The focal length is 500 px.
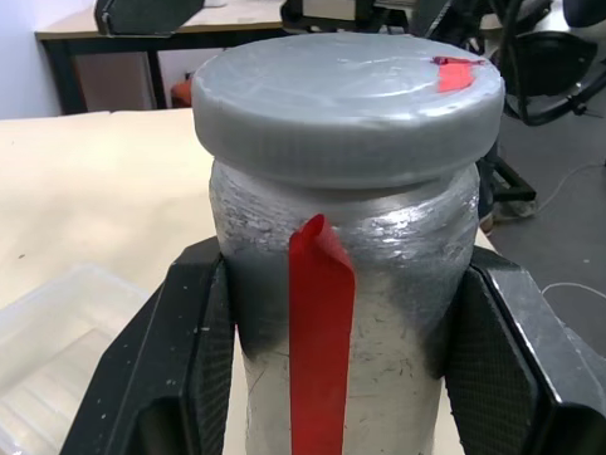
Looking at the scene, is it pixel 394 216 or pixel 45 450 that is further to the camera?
pixel 45 450

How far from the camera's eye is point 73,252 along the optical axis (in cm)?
41.4

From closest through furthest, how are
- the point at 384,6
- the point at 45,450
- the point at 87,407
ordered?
the point at 87,407, the point at 384,6, the point at 45,450

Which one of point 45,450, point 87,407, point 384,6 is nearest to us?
point 87,407

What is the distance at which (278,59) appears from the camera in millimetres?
83

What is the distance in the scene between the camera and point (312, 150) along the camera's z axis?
0.06 meters

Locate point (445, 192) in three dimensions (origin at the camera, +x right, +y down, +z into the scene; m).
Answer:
(0.020, -0.005, 0.070)

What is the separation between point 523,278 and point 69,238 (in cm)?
43.1

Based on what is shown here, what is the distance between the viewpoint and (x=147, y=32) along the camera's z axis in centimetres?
12.4

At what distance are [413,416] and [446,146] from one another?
0.05 meters

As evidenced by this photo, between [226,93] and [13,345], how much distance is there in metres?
0.31

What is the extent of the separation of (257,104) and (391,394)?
0.05m

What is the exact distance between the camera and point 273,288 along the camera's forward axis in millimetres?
75

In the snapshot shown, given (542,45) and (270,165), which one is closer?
(270,165)

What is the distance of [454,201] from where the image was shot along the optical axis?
71 millimetres

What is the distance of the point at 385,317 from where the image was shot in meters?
0.07

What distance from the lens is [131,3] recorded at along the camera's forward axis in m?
0.12

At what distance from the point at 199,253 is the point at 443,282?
0.132 ft

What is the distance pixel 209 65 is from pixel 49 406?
0.26 m

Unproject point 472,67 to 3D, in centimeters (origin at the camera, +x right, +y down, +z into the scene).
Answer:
(2.6, -2.5, 7.5)

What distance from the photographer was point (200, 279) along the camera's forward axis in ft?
0.25

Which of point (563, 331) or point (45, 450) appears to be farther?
point (45, 450)

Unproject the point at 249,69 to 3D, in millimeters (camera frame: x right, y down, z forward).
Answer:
(-9, -25, 79)
